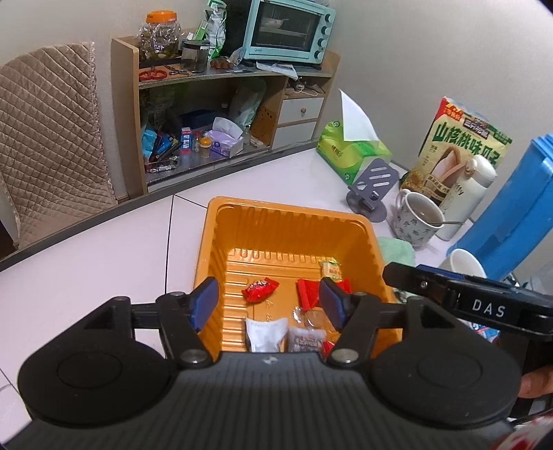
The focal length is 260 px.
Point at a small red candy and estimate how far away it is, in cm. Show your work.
Location: (260, 289)
Edges: (245, 299), (276, 281)
Span in the image = sqrt((276 - 245)**2 + (299 - 281)**2) = 36 px
Real span ~ 4.2 cm
Depth = focal length * real span / span in the image = 260 * 4.2 / 36 = 30.3 cm
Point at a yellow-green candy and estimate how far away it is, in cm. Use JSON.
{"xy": [331, 269], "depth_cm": 34.6}
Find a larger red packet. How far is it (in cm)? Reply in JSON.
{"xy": [306, 293], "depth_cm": 29.8}
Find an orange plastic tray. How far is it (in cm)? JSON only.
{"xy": [287, 221], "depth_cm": 32.4}
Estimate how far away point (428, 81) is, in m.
0.746
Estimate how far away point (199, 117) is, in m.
0.995
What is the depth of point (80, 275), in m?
0.258
